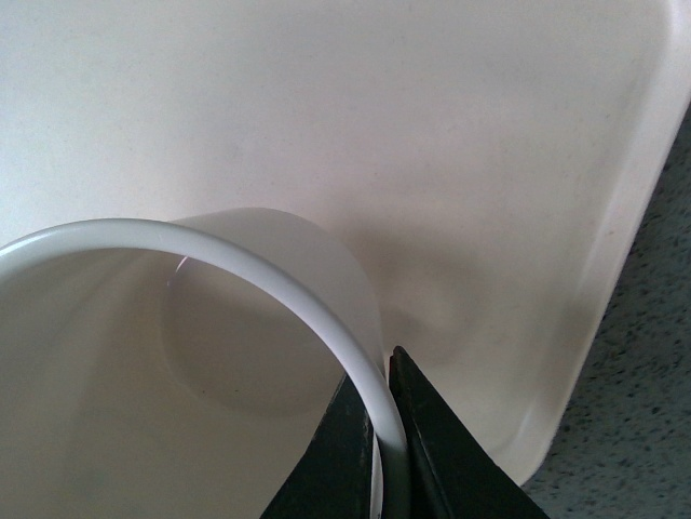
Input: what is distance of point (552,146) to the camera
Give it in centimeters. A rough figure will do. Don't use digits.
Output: Sixteen centimetres
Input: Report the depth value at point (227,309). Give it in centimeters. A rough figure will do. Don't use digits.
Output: Seventeen centimetres
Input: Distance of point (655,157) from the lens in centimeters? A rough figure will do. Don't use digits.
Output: Fifteen centimetres
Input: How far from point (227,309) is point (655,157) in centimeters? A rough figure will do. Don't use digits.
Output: Seventeen centimetres
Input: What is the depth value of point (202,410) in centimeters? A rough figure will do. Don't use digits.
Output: Fifteen centimetres
